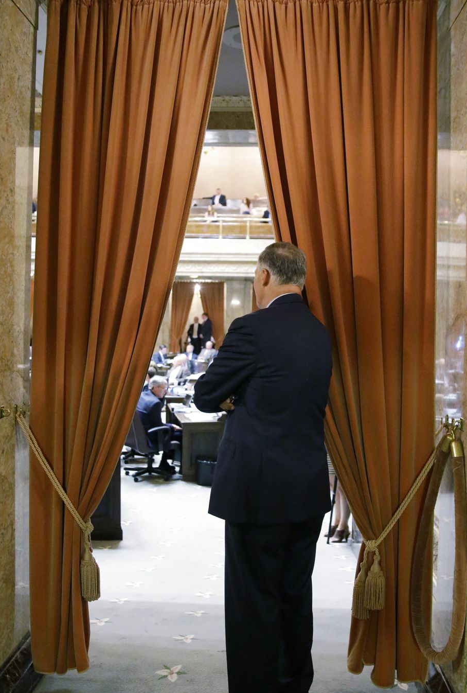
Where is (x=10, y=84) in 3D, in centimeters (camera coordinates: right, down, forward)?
(-86, -102, 270)

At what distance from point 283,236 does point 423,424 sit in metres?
0.91

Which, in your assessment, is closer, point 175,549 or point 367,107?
point 367,107

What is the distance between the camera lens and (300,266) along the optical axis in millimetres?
2492

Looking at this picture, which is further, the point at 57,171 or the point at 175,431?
the point at 175,431

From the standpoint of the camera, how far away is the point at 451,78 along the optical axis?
9.06 ft

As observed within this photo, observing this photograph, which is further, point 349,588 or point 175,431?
point 175,431

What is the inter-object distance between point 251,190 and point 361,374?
20.4m

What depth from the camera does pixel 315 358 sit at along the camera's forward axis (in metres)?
2.40

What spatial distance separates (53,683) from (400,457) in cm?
174

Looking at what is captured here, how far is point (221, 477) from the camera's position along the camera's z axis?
2.39 meters

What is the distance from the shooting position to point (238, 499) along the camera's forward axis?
7.74ft

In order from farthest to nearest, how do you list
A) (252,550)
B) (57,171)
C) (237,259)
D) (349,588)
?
1. (237,259)
2. (349,588)
3. (57,171)
4. (252,550)

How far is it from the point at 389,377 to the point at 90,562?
1.37 metres

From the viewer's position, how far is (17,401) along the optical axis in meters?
2.83

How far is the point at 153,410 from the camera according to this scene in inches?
291

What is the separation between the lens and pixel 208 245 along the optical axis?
1776 cm

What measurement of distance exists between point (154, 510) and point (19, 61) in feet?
13.9

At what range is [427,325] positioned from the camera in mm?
2727

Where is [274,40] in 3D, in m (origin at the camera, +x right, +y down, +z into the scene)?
(0.16, -1.21, 2.75)

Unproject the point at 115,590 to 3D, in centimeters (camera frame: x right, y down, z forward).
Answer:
(-69, 142, 411)

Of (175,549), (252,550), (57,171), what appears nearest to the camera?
(252,550)

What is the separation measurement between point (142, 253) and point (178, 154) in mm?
425
